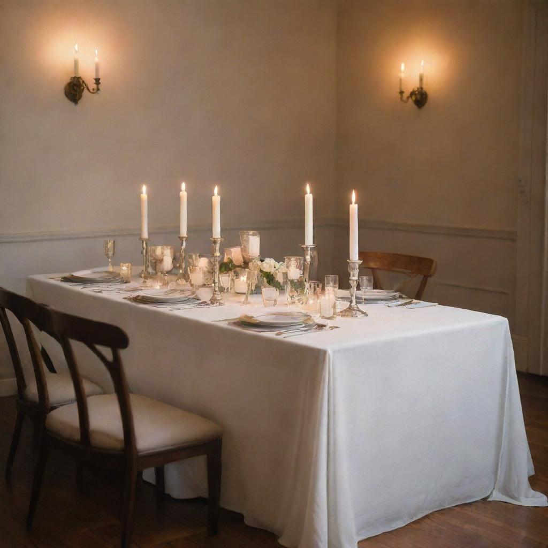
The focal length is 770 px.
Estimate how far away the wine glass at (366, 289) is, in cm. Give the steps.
Endpoints: (364, 275), (364, 303)
Actual size: about 11.5 cm
Apparent size = 303 - 275 = 28 px
Distance = focal length * actual size / apparent size = 770 * 11.5 / 28 = 316.2 cm
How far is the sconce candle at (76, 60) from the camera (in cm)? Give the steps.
Endpoints: (76, 44), (76, 76)
Actual size: about 19.3 cm
Apparent size = 76 - 44 = 32 px
Distance = focal length * actual size / apparent size = 770 * 19.3 / 32 = 464.4 cm
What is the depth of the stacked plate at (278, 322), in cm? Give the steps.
Endpoints: (231, 324), (313, 318)
Actual size: about 28.4 cm
Apparent size = sqrt((313 - 231)^2 + (324 - 318)^2) = 82 px
Distance = focal length * actual size / apparent size = 770 * 28.4 / 82 = 266.7 cm
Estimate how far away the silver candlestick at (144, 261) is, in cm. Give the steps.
Endpoints: (144, 238), (144, 280)
Actual size: about 20.8 cm
Apparent size = 280 - 238 = 42 px
Distance = focal length * actual size / apparent size = 770 * 20.8 / 42 = 381.3 cm
